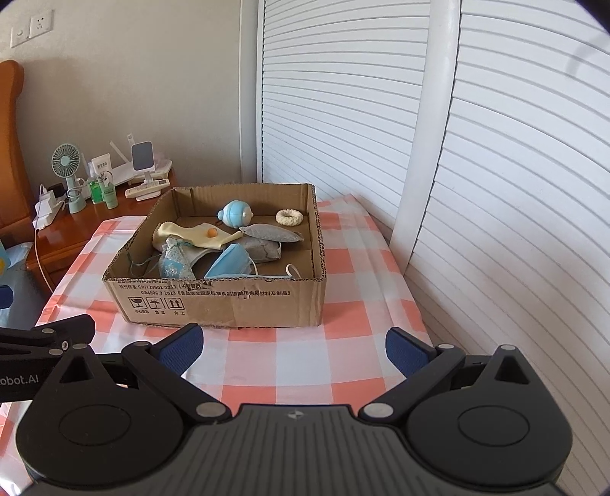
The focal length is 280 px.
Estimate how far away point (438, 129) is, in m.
0.309
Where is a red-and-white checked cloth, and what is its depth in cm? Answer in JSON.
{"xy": [342, 324], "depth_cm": 32.2}
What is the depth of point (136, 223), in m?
0.488
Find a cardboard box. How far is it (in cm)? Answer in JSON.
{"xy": [213, 301], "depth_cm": 28.2}
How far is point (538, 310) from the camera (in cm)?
24.0
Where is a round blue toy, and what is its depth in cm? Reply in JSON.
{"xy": [234, 214], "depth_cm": 42.3}
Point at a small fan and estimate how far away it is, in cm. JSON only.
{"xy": [66, 157], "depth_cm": 56.2}
